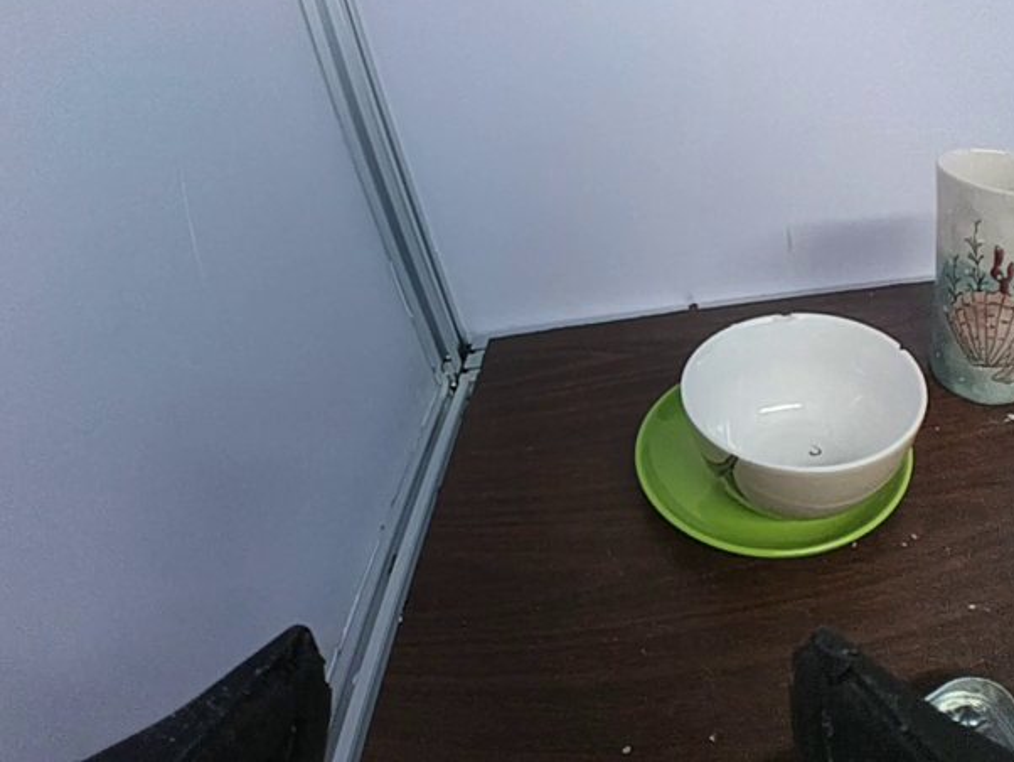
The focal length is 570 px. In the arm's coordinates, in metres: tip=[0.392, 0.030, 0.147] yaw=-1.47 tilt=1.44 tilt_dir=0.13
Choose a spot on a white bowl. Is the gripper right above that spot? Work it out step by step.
White bowl: at (805, 403)
Where the gripper would land: below the picture
Error right in the picture: about 0.116 m
Error up in the picture: about 0.187 m
Picture right, in the arm's axes = (cos(yaw), sin(yaw)) = (cos(-1.47), sin(-1.47)) = (0.101, -0.995)
Picture up, in the arm's axes = (-sin(yaw), cos(yaw)) = (0.995, 0.101)
Move = error right * picture right + error up * picture up = 0.116 * (0.101, -0.995) + 0.187 * (0.995, 0.101) = (0.198, -0.097) m
Goal = tip + move = (0.392, 0.030) + (0.198, -0.097) = (0.590, -0.067) m
Length of the move = sqrt(0.198^2 + (-0.097)^2) = 0.220 m
Lined up (within 0.02 m)? 0.220 >= 0.02, so no
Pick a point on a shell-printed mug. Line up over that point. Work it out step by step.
Shell-printed mug: at (1008, 206)
Where the gripper would land: below the picture
Error right in the picture: about 0.231 m
Error up in the picture: about 0.175 m
Picture right, in the arm's axes = (cos(yaw), sin(yaw)) = (cos(-1.47), sin(-1.47)) = (0.101, -0.995)
Picture up, in the arm's axes = (-sin(yaw), cos(yaw)) = (0.995, 0.101)
Move = error right * picture right + error up * picture up = 0.231 * (0.101, -0.995) + 0.175 * (0.995, 0.101) = (0.197, -0.212) m
Goal = tip + move = (0.392, 0.030) + (0.197, -0.212) = (0.589, -0.182) m
Length of the move = sqrt(0.197^2 + (-0.212)^2) = 0.289 m
Already lined up (within 0.02 m)? 0.289 >= 0.02, so no
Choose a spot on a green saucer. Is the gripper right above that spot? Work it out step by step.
Green saucer: at (691, 496)
Where the gripper would land: below the picture
Error right in the picture: about 0.043 m
Error up in the picture: about 0.154 m
Picture right, in the arm's axes = (cos(yaw), sin(yaw)) = (cos(-1.47), sin(-1.47)) = (0.101, -0.995)
Picture up, in the arm's axes = (-sin(yaw), cos(yaw)) = (0.995, 0.101)
Move = error right * picture right + error up * picture up = 0.043 * (0.101, -0.995) + 0.154 * (0.995, 0.101) = (0.158, -0.027) m
Goal = tip + move = (0.392, 0.030) + (0.158, -0.027) = (0.550, 0.003) m
Length of the move = sqrt(0.158^2 + (-0.027)^2) = 0.160 m
Lined up (within 0.02 m)? 0.160 >= 0.02, so no
